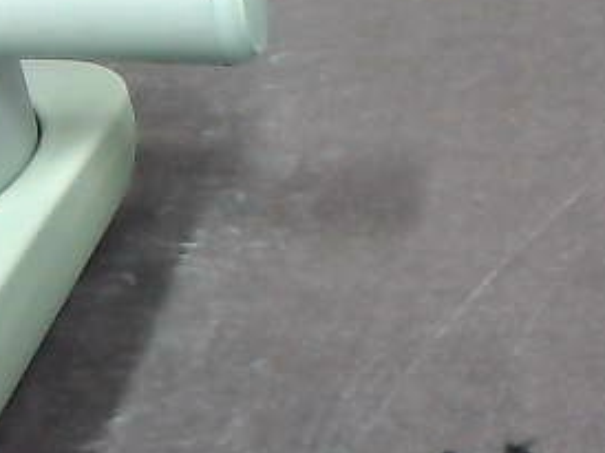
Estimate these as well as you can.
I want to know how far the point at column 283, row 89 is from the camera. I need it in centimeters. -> 50.8cm
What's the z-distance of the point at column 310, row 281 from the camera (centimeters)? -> 36.3cm
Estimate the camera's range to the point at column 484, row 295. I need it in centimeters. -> 34.2cm
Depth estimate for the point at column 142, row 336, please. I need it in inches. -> 13.7in
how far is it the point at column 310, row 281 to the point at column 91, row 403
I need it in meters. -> 0.085m
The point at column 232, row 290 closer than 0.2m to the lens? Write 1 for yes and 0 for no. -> 0
